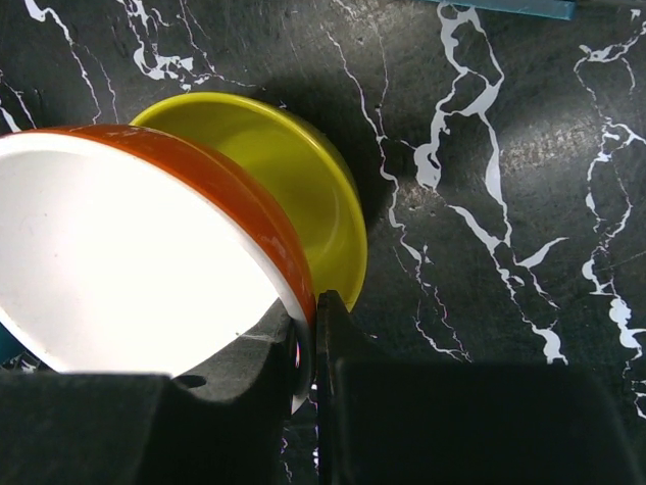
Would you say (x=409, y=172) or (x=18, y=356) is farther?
(x=18, y=356)

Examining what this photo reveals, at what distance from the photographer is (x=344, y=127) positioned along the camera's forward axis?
19.7 centimetres

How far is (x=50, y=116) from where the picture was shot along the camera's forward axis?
239 mm

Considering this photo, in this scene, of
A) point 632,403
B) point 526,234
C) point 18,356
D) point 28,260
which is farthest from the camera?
point 18,356

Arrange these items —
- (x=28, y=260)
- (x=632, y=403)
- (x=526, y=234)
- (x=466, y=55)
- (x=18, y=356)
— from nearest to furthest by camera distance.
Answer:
(x=28, y=260) < (x=466, y=55) < (x=526, y=234) < (x=632, y=403) < (x=18, y=356)

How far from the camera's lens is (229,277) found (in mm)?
161

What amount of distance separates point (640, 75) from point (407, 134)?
86mm

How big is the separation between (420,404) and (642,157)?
0.608ft

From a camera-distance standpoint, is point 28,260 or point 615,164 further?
point 615,164

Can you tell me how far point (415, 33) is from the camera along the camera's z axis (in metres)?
0.172

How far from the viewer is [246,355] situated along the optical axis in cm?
8.9

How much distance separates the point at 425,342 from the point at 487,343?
0.104 ft

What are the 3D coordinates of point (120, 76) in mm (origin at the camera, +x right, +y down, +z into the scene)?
(-99, -81, 217)

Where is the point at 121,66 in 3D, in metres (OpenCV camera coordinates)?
(-0.097, -0.085, 0.214)

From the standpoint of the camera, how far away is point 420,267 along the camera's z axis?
0.713 feet

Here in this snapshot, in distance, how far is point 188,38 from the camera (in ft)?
0.651

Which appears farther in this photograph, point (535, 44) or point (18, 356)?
point (18, 356)

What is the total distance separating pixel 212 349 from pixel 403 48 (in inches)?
5.55

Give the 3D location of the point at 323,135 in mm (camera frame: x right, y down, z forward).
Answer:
(0, -48, 198)

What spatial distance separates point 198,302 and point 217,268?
1.9cm

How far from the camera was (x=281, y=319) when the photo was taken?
11.3cm

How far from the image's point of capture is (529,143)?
17.8cm

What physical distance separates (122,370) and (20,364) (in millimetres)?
172
